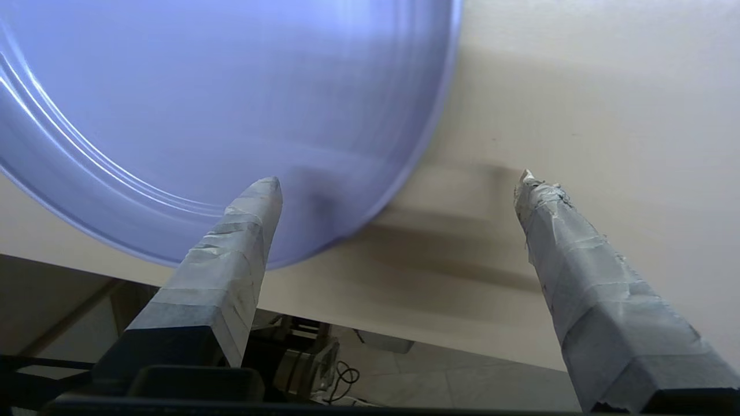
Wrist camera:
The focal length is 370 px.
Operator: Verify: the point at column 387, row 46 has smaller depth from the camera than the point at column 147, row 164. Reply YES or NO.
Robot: YES
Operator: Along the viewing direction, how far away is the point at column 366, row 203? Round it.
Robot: 15 centimetres
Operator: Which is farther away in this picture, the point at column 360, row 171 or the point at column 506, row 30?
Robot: the point at column 360, row 171
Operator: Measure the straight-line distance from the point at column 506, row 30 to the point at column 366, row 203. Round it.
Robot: 8 centimetres
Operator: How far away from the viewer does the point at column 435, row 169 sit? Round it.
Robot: 15 centimetres
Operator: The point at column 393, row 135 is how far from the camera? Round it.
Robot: 14 centimetres
